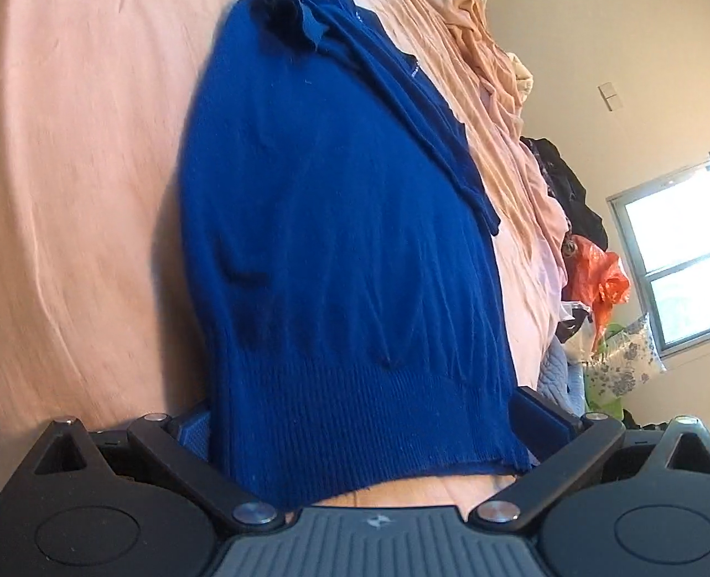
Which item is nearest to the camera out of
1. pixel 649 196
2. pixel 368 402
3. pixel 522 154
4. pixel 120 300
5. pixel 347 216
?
pixel 120 300

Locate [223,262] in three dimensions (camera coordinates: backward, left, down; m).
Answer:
(-0.152, 0.050, -0.010)

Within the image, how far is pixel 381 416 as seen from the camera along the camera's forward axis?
19.7 cm

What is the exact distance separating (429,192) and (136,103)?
0.958ft

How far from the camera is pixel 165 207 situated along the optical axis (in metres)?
0.139

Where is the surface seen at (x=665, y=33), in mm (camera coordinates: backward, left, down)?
(-1631, -1862, -1582)

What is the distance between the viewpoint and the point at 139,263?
122mm

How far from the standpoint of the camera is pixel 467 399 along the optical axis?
0.295 m

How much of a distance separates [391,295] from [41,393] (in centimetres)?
19.8

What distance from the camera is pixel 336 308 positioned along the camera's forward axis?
0.199 metres

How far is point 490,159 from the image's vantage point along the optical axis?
2.634ft

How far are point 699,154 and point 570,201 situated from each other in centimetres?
148.7

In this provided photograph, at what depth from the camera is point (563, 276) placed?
0.903 meters

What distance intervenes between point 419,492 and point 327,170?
0.191 metres

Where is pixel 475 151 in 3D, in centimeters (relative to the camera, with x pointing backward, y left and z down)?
(-65.6, -20.2, -23.3)

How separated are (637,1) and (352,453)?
9.601 feet

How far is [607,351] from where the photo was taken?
2025mm

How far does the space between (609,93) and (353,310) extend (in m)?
2.571

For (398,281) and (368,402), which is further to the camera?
(398,281)

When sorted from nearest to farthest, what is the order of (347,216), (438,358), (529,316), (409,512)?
1. (409,512)
2. (347,216)
3. (438,358)
4. (529,316)

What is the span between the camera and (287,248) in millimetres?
185

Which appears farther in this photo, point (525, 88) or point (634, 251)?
point (634, 251)

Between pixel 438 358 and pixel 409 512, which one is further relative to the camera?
pixel 438 358
